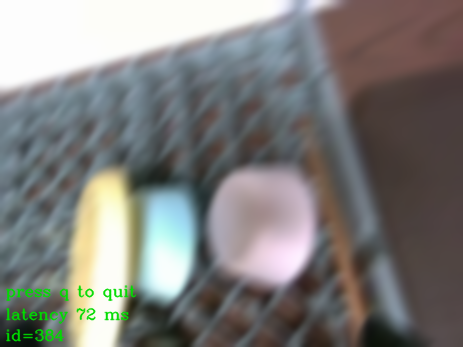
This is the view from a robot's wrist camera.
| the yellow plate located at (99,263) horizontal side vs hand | left |
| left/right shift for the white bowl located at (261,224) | 6 cm to the right |
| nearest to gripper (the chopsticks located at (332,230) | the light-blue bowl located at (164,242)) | the light-blue bowl |
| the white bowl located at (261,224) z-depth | 31 cm |
